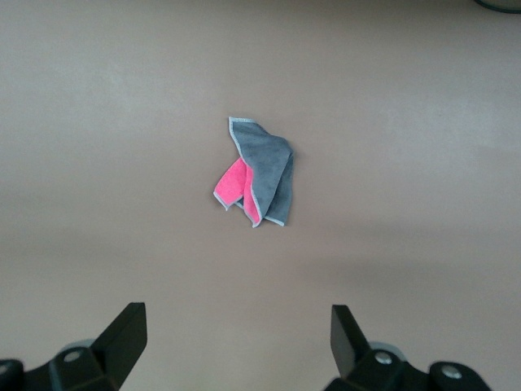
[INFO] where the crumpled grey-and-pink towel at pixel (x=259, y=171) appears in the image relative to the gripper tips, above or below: above
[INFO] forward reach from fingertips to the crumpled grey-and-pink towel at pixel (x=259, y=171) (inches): 15.0
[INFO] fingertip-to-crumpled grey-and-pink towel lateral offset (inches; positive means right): +0.3
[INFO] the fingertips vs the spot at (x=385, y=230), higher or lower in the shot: lower
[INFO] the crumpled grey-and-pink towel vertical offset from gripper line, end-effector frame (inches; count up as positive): +2.3
